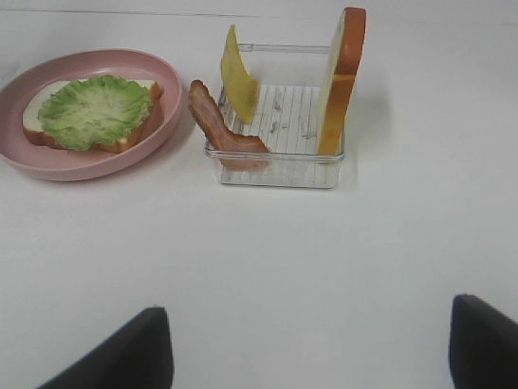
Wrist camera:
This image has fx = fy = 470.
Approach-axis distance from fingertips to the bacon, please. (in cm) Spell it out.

Thirty-four centimetres

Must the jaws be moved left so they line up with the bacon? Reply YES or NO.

YES

